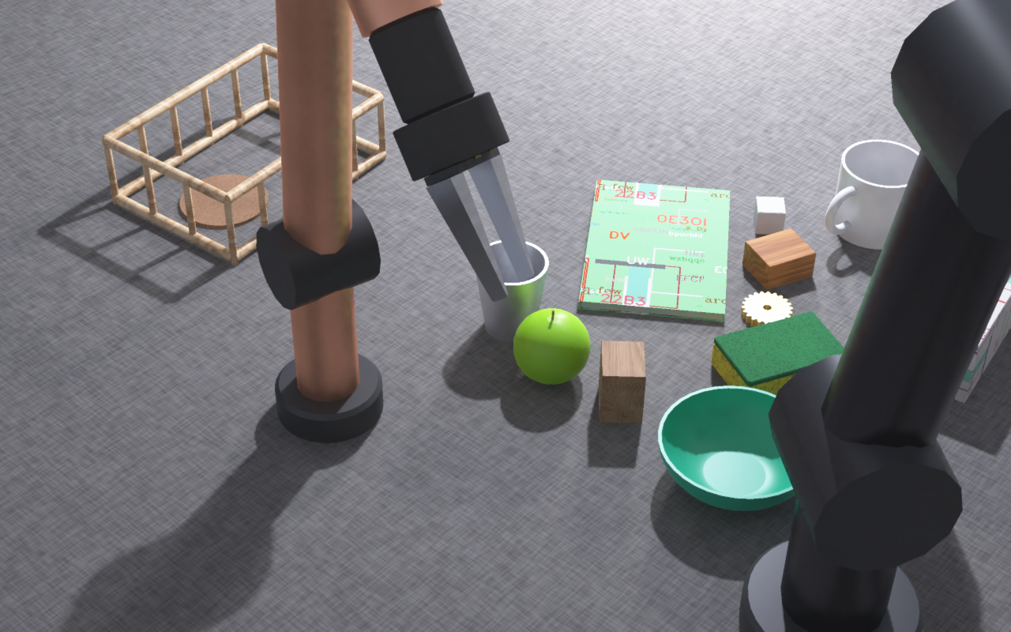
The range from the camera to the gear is 1.6 meters.
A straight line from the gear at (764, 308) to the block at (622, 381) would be 0.2 meters long.
